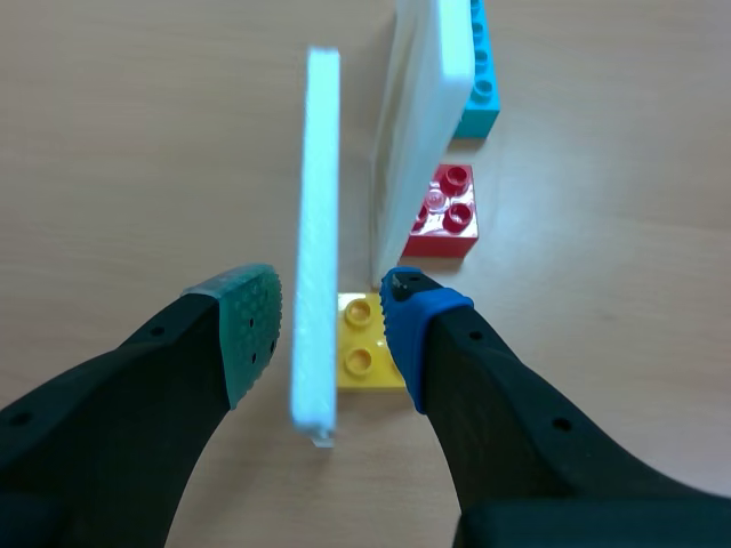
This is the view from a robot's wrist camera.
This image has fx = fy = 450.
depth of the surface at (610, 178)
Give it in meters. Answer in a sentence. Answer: The surface at (610, 178) has a depth from the camera of 0.201 m.
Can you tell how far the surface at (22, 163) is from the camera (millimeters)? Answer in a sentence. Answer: The distance between the lens and the surface at (22, 163) is 194 mm.
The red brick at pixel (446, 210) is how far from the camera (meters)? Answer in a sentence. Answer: The distance from the camera to the red brick at pixel (446, 210) is 0.171 m.
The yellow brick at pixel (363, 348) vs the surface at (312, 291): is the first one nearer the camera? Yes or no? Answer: No.
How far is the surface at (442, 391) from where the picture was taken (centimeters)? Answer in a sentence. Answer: Looking through the camera, the surface at (442, 391) is about 9.1 cm away.
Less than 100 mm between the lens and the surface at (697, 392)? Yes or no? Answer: No.
